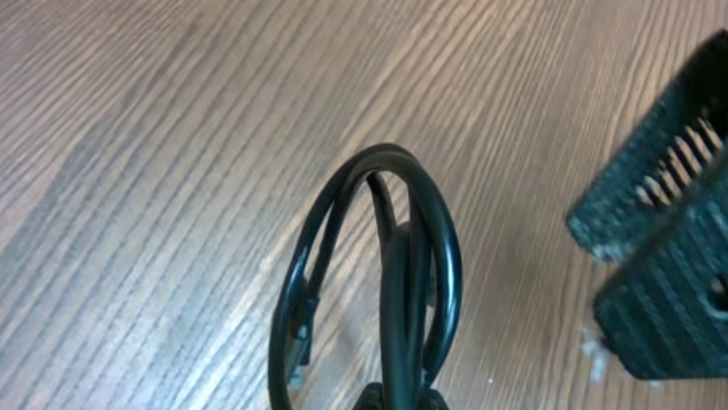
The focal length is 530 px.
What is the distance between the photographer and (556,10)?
1.385 feet

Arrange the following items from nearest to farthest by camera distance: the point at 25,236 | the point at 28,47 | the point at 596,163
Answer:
the point at 25,236 < the point at 28,47 < the point at 596,163

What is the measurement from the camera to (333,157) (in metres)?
0.325

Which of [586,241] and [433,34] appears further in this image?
[433,34]

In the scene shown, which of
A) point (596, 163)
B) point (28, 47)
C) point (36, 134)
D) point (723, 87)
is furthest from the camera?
point (596, 163)

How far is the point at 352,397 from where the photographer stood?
0.874 ft

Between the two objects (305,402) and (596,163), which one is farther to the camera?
(596,163)

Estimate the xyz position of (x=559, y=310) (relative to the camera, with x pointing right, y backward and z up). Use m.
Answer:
(0.119, -0.308, -0.064)

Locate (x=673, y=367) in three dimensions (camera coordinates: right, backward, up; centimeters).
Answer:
(4.6, -7.3, -2.4)

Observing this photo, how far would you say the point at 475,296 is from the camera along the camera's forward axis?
30.2 cm

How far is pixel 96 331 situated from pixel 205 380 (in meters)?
0.057

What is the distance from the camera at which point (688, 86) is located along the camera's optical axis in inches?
6.12

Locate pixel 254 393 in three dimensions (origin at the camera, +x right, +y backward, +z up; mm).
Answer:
(-53, -260, -93)

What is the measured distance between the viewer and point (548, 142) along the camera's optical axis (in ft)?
1.184

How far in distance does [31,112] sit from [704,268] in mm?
331

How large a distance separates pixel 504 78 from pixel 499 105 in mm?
26

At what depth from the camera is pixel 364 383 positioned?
0.885ft

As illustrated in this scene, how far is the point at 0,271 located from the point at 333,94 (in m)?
0.202

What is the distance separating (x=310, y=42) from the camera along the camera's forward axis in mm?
359

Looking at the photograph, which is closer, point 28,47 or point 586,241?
point 586,241

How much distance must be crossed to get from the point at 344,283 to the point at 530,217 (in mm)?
130

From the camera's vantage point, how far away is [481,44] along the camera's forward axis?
15.31 inches

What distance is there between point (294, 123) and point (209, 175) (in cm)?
6.1
